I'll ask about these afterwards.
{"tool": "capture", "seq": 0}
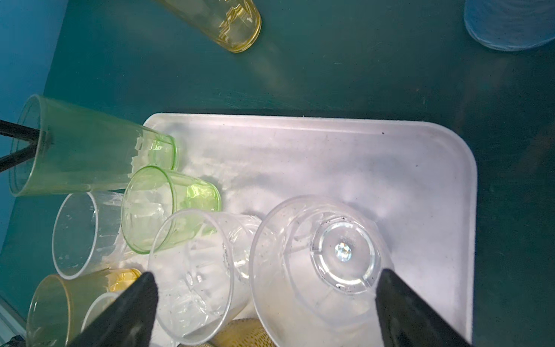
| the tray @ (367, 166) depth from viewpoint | 227 mm |
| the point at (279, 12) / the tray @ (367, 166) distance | 196 mm |
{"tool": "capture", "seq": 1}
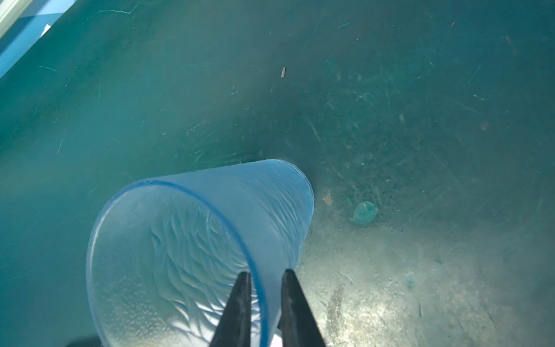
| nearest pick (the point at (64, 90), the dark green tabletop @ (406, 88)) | the dark green tabletop @ (406, 88) |
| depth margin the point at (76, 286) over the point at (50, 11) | 52 mm |
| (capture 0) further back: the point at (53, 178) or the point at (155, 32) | the point at (155, 32) |
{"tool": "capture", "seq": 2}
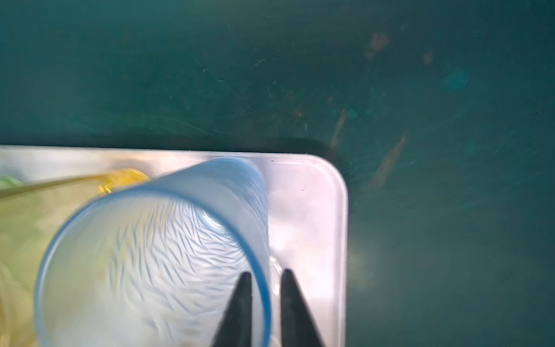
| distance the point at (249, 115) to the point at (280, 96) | 31 mm |
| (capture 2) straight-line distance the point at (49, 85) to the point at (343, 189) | 283 mm |
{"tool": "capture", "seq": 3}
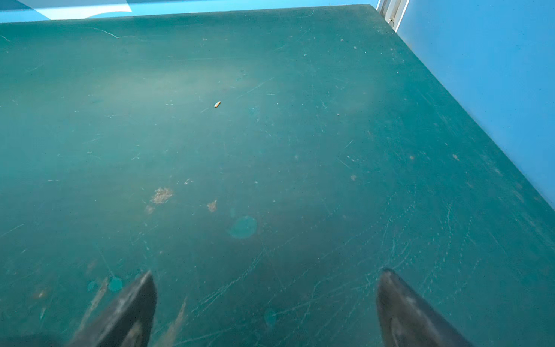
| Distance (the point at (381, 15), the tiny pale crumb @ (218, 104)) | 304 mm |
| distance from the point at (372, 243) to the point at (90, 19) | 434 mm |
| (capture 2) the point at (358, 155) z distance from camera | 220 mm |
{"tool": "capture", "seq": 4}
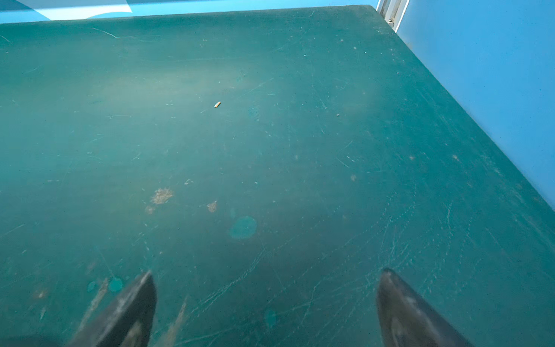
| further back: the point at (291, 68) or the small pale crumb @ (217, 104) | the point at (291, 68) |
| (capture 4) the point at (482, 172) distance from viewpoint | 235 mm |
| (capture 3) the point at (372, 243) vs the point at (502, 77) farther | the point at (502, 77) |
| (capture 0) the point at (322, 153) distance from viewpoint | 244 mm |
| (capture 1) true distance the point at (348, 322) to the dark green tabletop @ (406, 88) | 175 mm |
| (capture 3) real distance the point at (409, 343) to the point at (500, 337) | 128 mm |
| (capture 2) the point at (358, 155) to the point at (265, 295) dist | 153 mm |
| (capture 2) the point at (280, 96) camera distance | 213 mm |
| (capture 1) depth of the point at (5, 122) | 327 mm |
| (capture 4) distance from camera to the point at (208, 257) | 173 mm |
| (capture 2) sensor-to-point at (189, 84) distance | 213 mm |
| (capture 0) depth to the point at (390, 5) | 234 mm |
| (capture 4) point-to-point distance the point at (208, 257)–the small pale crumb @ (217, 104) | 143 mm |
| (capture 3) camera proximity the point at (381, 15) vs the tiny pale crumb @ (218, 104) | the tiny pale crumb @ (218, 104) |
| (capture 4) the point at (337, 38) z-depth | 338 mm |
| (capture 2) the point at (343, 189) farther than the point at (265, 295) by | 117 mm |
